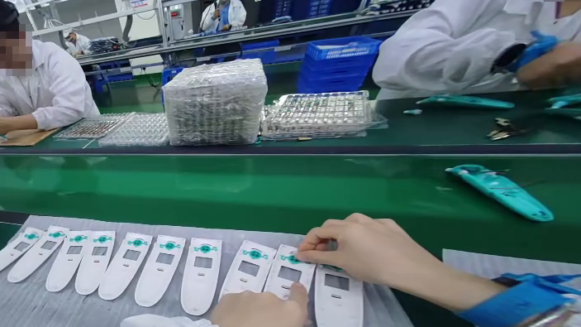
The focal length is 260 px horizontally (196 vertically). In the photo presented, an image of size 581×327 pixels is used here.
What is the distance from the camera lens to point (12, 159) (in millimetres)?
710

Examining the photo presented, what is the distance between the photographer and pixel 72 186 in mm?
1067

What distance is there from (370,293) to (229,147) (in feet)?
1.636

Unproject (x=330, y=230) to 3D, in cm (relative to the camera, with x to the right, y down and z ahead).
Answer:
(4.4, 9.9, 34.5)

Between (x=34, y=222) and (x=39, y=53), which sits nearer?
(x=34, y=222)

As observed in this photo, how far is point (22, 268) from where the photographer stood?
229 millimetres

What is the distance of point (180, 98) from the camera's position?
59.9 centimetres

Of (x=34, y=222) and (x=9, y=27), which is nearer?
(x=34, y=222)

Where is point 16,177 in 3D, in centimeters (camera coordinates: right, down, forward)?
(-106.7, 2.1, 74.6)

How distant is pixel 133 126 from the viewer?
76.3 centimetres

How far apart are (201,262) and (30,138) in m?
0.909

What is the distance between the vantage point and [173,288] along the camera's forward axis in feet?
0.906

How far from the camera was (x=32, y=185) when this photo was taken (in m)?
0.835

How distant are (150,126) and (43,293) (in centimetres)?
68.4

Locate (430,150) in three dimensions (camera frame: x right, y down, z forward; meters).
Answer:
(0.223, -0.020, 0.693)

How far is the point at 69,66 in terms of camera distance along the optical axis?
0.794 metres

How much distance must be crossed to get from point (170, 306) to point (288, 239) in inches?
7.72

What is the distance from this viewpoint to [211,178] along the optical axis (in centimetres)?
76.3

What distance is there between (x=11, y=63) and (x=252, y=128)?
2.857ft

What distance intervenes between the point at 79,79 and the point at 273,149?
79.8cm
